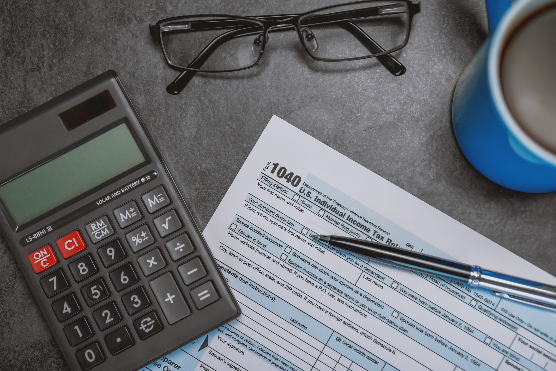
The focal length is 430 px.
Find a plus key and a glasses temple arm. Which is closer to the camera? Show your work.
Plus key: pixel (169, 297), depth: about 19.8 cm
Glasses temple arm: pixel (374, 49), depth: about 21.9 cm
Compare the depths: 19.8 < 21.9
Closer: plus key
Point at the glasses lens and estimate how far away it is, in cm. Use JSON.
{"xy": [213, 42], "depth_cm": 22.1}
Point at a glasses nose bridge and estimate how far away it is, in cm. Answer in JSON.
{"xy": [281, 24], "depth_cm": 21.8}
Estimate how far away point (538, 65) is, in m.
0.171
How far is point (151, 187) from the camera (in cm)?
20.3
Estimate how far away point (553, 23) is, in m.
0.168
